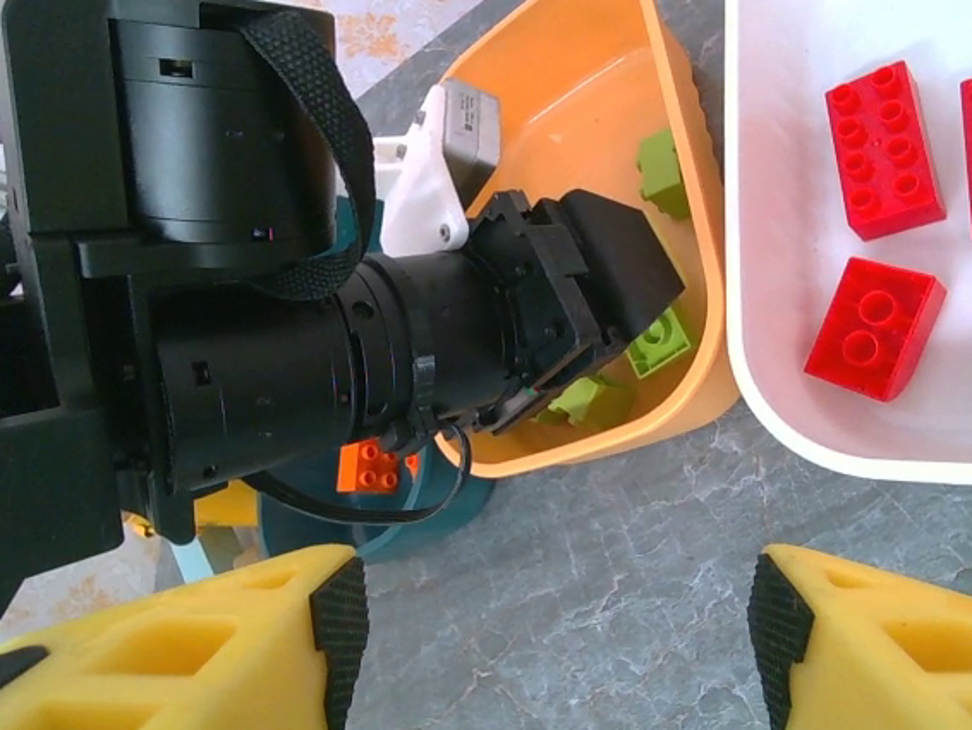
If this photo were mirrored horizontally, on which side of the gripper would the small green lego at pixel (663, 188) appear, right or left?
Left.
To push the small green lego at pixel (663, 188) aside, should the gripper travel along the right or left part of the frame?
Right.
